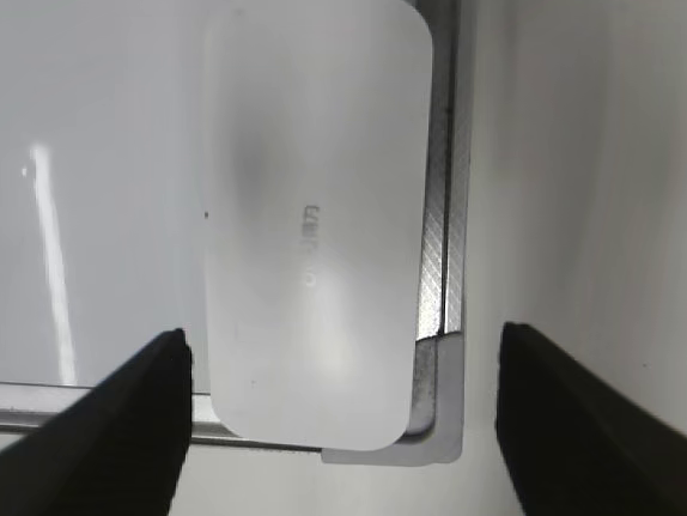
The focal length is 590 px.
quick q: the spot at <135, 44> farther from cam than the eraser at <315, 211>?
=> yes
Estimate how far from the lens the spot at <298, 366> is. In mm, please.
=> roughly 179 mm
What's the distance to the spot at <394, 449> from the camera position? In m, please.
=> roughly 0.205 m
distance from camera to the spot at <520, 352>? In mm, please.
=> roughly 106 mm
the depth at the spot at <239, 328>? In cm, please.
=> roughly 17.7 cm
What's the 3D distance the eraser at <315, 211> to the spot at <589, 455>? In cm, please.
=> roughly 10.2 cm
